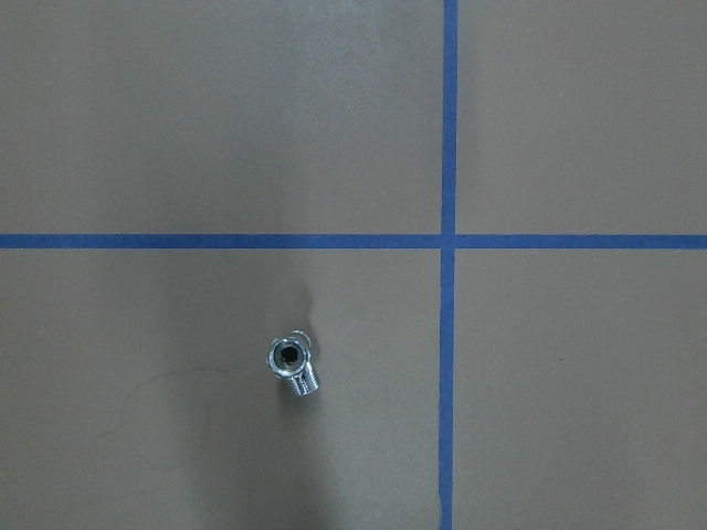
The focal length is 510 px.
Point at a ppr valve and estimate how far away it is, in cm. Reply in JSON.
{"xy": [291, 352], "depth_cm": 32.1}
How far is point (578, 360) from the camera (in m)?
0.367
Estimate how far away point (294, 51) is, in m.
0.355
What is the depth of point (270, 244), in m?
0.360
